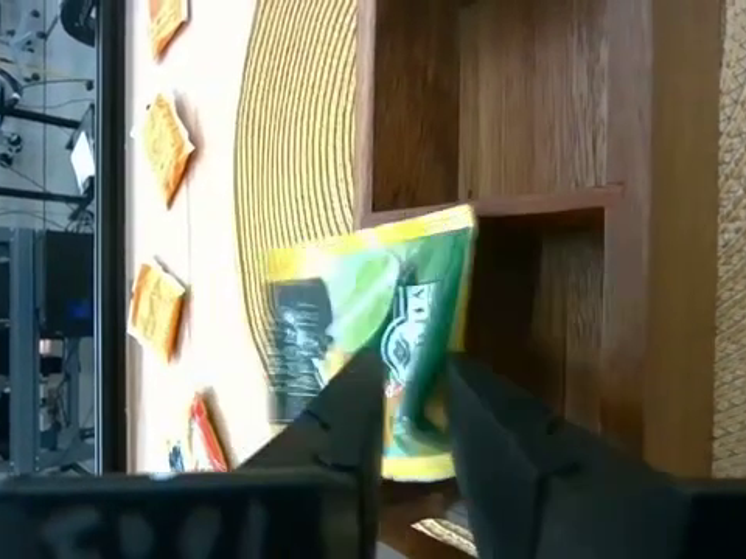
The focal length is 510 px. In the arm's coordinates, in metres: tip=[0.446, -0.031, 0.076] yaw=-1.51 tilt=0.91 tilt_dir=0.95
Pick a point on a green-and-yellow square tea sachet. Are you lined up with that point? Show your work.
Green-and-yellow square tea sachet: at (369, 350)
Where the gripper would land if lowered straight down: (419, 371)
Gap right in the image ≈ -0.006 m
Gap up in the image ≈ 0.004 m
Image right, in the arm's axes = (cos(yaw), sin(yaw)) = (cos(-1.51), sin(-1.51)) = (0.061, -0.998)
Image up, in the arm's axes = (-sin(yaw), cos(yaw)) = (0.998, 0.061)
Move = gap right · image right + gap up · image up = -0.006 · (0.061, -0.998) + 0.004 · (0.998, 0.061) = (0.004, 0.006) m
Target = tip + move = (0.446, -0.031) + (0.004, 0.006) = (0.450, -0.025) m
Distance to move = √(0.004² + 0.006²) = 0.007 m
Lined up (within 0.02 m)? 0.007 < 0.02, so yes
